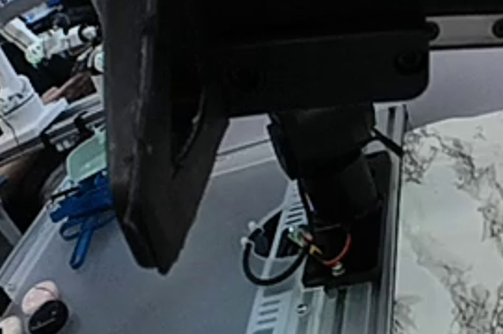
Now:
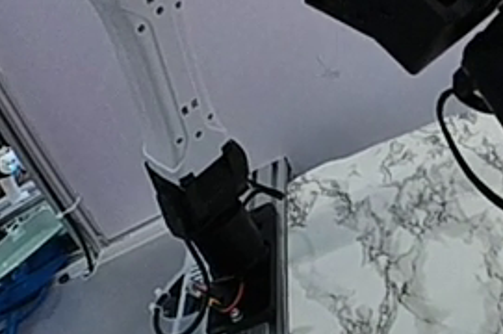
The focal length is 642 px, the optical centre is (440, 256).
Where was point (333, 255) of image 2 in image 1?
[450, 221]
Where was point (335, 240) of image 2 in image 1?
[453, 205]
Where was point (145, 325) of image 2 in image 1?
[234, 260]
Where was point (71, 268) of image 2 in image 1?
hidden
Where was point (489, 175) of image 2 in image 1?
out of view
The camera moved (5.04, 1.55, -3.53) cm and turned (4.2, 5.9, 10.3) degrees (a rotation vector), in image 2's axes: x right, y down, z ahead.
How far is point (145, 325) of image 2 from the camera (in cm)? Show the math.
Same point in image 1: (234, 260)
Lens distortion: too large to triangulate
Depth by eye ≈ 61.2 cm
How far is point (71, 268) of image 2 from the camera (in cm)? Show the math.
Same point in image 1: hidden, so can't triangulate
Depth by eye ≈ 78.6 cm
